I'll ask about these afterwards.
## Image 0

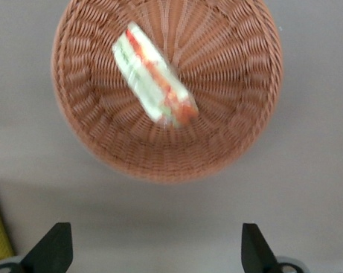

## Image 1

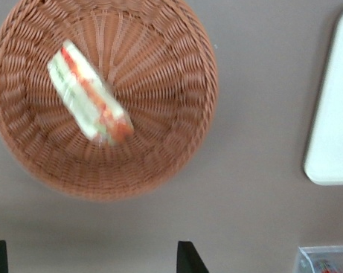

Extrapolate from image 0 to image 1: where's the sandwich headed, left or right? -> left
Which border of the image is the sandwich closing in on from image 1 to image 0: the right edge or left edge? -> right edge
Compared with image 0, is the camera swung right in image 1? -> yes
